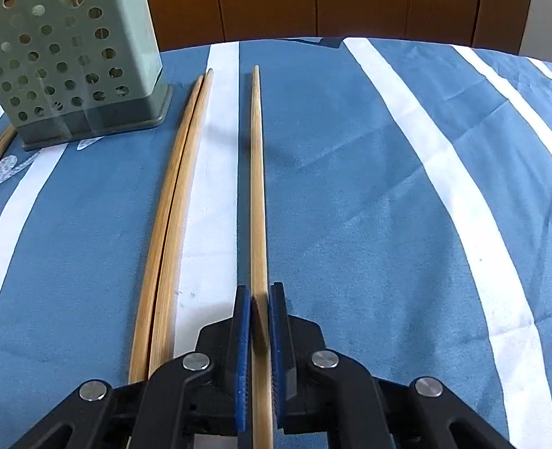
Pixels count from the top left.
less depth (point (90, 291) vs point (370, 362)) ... Point (370, 362)
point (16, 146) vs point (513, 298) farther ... Point (16, 146)
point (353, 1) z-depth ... 111 centimetres
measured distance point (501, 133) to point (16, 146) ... 39 centimetres
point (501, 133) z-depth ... 20 centimetres
